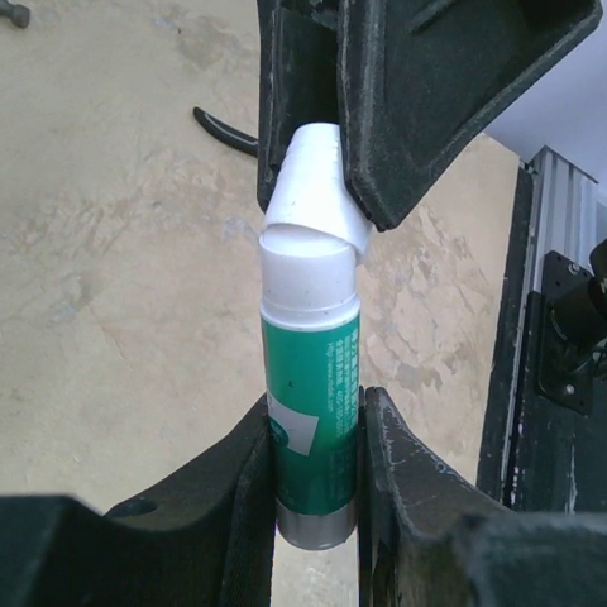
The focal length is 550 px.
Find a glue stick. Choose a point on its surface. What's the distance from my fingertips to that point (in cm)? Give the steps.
Where the fingertips would meet: at (329, 397), depth ≈ 14.8 cm
Glue stick: at (315, 237), depth ≈ 9.4 cm
Forward = object depth - fingertip depth = 9.4 - 14.8 = -5.4 cm
Right of the fingertips ≈ 0.0 cm
Down from the fingertips ≈ -3.7 cm
Distance = √(forward² + right² + down²) = √((-5.4)² + 0.0² + (-3.7)²) = 6.5 cm
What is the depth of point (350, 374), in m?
0.108
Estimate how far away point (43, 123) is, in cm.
44.4
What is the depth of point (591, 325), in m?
0.564
